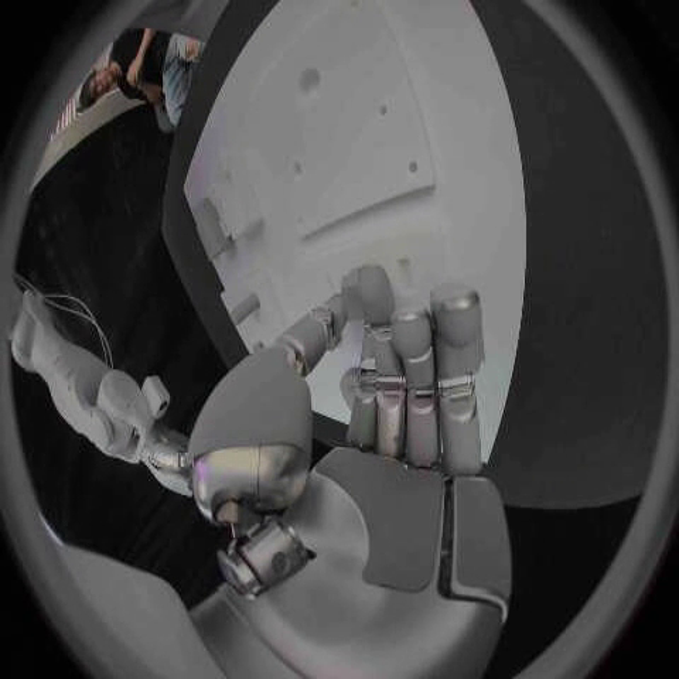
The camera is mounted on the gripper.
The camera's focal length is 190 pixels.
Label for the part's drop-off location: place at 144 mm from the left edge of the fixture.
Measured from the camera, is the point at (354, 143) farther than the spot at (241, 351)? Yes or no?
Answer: no
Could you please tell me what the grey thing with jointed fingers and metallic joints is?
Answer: A robotic hand.
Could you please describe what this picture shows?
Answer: A wrist camera's fisheye view shows a grey robotic hand in front of a pale panel with holes and raised parts, with another robot arm and a person in the background.
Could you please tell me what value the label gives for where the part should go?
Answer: The label says the part should go 144 mm from the left edge of the fixture.
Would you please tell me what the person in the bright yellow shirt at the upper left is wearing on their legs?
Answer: Blue jeans, but the shirt is black.
